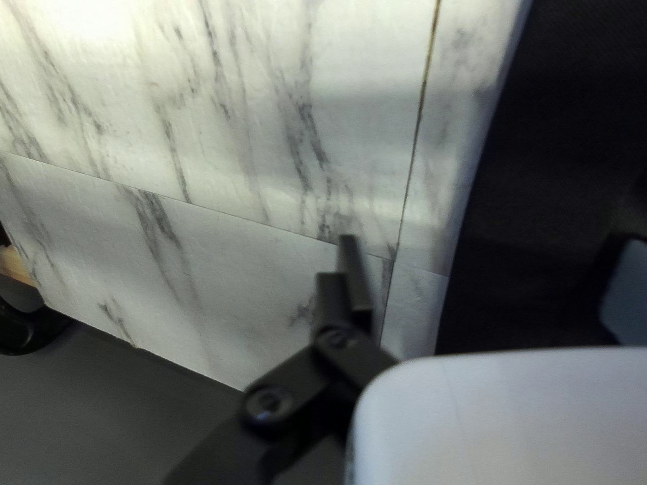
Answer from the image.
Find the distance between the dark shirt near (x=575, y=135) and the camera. Roughly 143 millimetres.
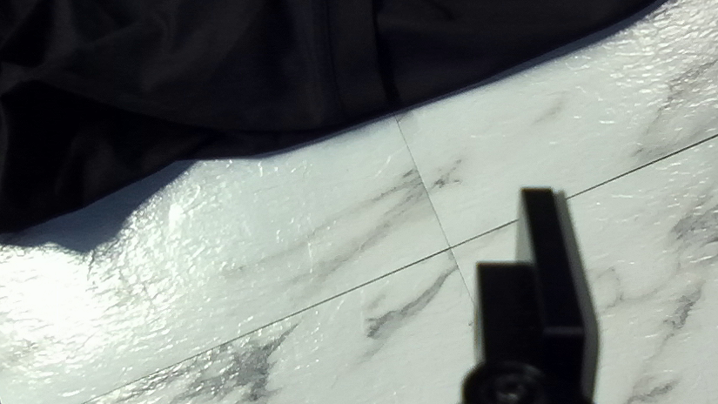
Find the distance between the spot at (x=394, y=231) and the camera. Roughly 584 millimetres.
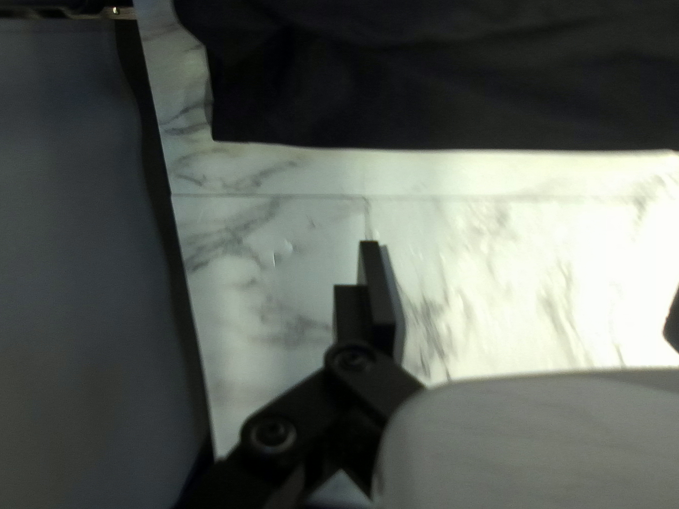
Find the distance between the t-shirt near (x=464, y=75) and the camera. Roughly 313 millimetres.
